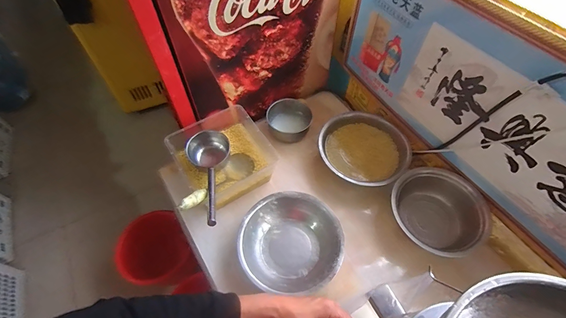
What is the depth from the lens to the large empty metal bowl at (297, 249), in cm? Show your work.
Edge pixels: (236, 243), (344, 243)
Real size parallel to the image plane ≈ 33.6 cm
Size in pixels = 344 - 236 = 108 px
Focal length ≈ 300 px
Depth = focal length × real size / size in pixels = 300 × 33.6 / 108 = 93.3 cm
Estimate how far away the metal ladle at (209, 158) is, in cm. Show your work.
Edge pixels: (189, 139), (215, 224)
Real size parallel to the image plane ≈ 28.4 cm
Size in pixels = √((215 - 189)² + (224 - 139)²) = 89 px
Depth = focal length × real size / size in pixels = 300 × 28.4 / 89 = 95.7 cm
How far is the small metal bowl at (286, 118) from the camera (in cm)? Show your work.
Edge pixels: (266, 119), (312, 119)
Real size parallel to the image plane ≈ 18.6 cm
Size in pixels = 312 - 266 = 46 px
Depth = focal length × real size / size in pixels = 300 × 18.6 / 46 = 121.3 cm
